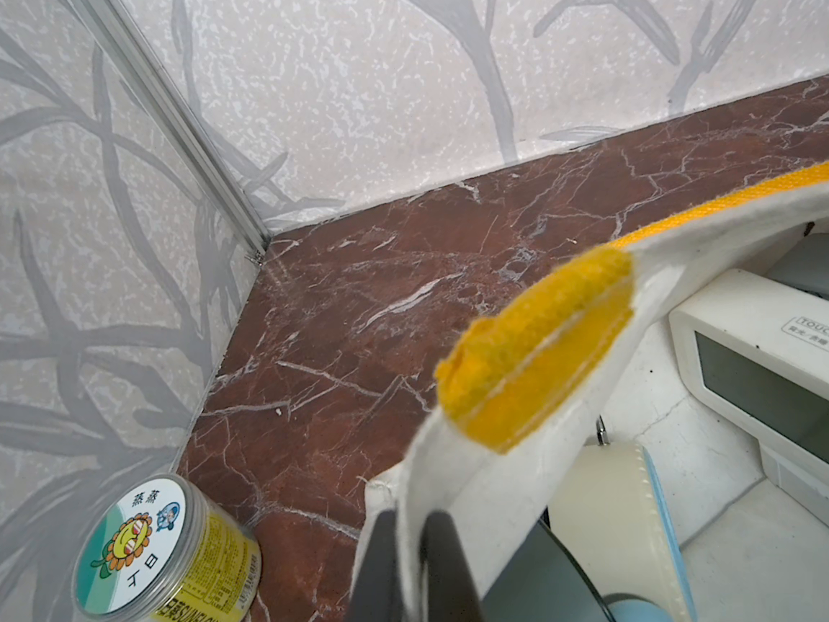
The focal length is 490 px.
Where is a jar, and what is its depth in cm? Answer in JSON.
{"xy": [168, 569], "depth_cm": 28.5}
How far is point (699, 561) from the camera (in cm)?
26.4
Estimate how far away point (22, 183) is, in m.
0.440
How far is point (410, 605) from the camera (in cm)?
7.2
